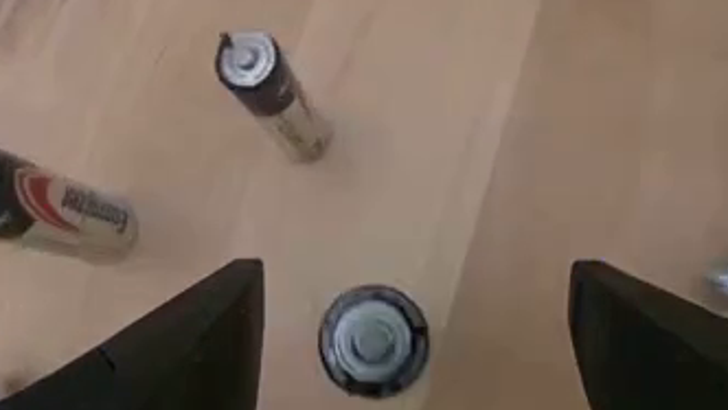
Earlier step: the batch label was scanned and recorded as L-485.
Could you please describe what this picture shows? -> A wrist or gripper camera looks down at a few cylindrical batteries on a pale wooden surface, with two dark gripper fingers at the lower edges.
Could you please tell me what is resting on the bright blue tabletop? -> The tabletop is light wood, not blue.
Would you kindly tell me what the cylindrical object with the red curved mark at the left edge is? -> It is a battery.
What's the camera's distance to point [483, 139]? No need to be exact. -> Approximately 15 cm.
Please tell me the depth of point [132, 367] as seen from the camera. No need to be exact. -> Approximately 7 cm.
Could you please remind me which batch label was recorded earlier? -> L-485
